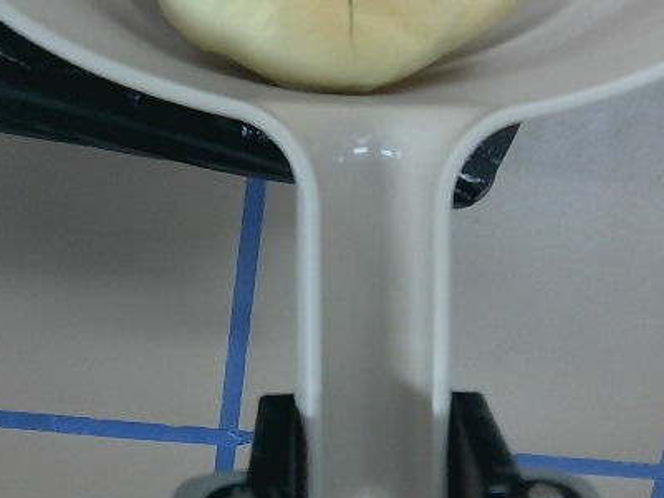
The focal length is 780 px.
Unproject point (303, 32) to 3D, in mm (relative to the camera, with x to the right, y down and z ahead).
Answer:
(-6, -50, 177)

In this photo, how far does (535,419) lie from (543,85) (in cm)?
27.4

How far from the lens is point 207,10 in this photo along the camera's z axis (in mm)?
177

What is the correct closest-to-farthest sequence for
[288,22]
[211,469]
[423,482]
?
[423,482] < [288,22] < [211,469]

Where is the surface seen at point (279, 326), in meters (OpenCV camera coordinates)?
(-0.026, 0.038, 0.378)

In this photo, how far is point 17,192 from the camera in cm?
35.1

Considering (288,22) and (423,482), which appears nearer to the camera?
(423,482)

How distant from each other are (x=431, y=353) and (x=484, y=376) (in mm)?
251

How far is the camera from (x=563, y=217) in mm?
377

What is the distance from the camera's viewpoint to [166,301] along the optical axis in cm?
37.1

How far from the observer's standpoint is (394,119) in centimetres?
15.8

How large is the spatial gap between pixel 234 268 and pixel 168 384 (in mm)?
68

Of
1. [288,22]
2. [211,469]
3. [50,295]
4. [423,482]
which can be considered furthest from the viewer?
[211,469]

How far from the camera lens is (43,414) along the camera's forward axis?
1.247ft

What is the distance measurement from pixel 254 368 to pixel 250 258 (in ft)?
0.184

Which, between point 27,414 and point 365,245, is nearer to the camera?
point 365,245

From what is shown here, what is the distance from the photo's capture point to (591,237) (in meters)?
0.381

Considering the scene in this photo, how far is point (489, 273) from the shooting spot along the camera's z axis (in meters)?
0.381

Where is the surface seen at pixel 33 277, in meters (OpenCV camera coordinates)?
(-0.140, 0.013, 0.362)

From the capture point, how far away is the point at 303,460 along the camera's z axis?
0.147 m

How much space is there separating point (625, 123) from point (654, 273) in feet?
0.256

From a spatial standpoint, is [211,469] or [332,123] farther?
[211,469]

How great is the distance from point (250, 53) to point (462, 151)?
5.8 centimetres
